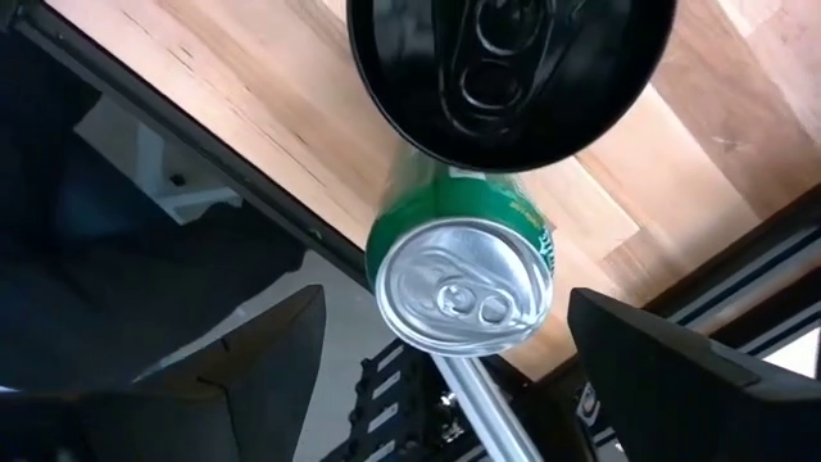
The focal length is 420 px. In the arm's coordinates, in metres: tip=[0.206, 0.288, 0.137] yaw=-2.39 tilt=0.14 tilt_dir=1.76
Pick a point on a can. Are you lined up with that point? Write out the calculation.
Can: pixel (459, 254)
Spot straight below the gripper: (457, 256)
Gap right in the picture ~ 0.001 m
Gap up in the picture ~ 0.001 m
Picture right, in the arm's axes = (cos(yaw), sin(yaw)) = (cos(-2.39), sin(-2.39)) = (-0.731, -0.683)
Picture up, in the arm's axes = (-sin(yaw), cos(yaw)) = (0.683, -0.731)
Move = gap right * picture right + gap up * picture up = 0.001 * (-0.731, -0.683) + 0.001 * (0.683, -0.731) = (0.000, -0.001) m
Goal = tip + move = (0.206, 0.288) + (0.000, -0.001) = (0.206, 0.287) m
Distance to move = sqrt(0.000**2 + (-0.001)**2) = 0.001 m
Lined up (within 0.02 m)? 0.001 < 0.02, so yes
